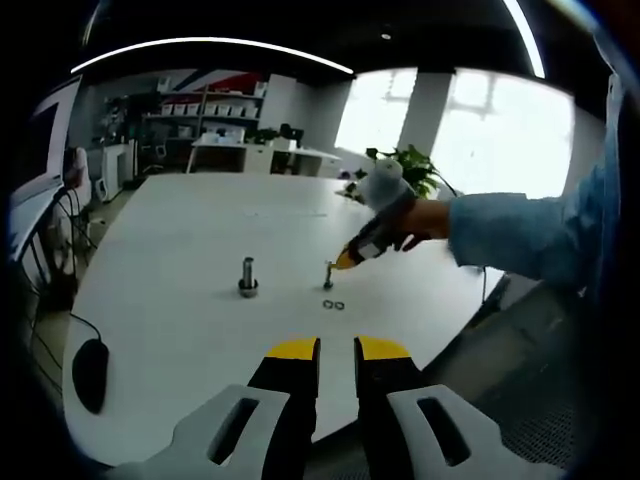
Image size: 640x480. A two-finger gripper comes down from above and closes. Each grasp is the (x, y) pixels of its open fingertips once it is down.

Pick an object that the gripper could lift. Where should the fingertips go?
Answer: [[229, 279], [266, 275]]

